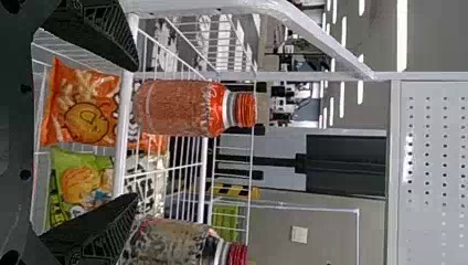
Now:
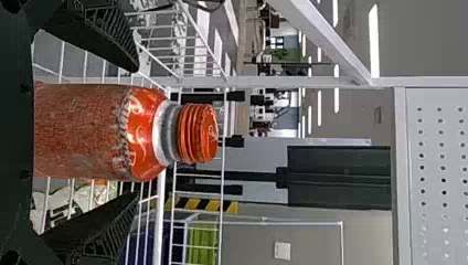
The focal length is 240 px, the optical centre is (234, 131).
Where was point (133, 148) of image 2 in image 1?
[212, 116]
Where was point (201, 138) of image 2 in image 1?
[249, 111]
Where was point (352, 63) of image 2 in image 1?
[353, 62]
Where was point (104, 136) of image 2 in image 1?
[197, 109]
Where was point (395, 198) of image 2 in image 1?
[388, 168]
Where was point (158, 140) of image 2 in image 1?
[224, 112]
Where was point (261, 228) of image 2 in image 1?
[278, 211]
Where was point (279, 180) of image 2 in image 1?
[298, 166]
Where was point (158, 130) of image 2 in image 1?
[224, 107]
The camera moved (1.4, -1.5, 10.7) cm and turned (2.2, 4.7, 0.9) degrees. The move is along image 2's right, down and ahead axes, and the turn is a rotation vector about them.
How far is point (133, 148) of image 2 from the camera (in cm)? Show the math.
In image 1: (212, 116)
Lens distortion: small
Without the rotation = (212, 116) rotated by (-2.2, -4.7, -0.9) degrees = (192, 126)
Parallax in x = 192 - 133 = 59 px
Pixels from centre = 192 - 234 = -42 px
Depth = (focal length * move right - pixels from centre * move ahead) / parallax = (240 * 1.4 - (-42) * 10.7) / 59 = (336 - (-449.4)) / 59 = 785.4 / 59 = 13.3 cm
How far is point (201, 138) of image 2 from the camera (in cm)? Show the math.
In image 1: (249, 111)
Lens distortion: small
Without the rotation = (249, 111) rotated by (-2.2, -4.7, -0.9) degrees = (229, 120)
Parallax in x = 229 - 201 = 28 px
Pixels from centre = 229 - 234 = -5 px
Depth = (focal length * move right - pixels from centre * move ahead) / parallax = (240 * 1.4 - (-5) * 10.7) / 28 = (336 - (-53.5)) / 28 = 389.5 / 28 = 13.9 cm
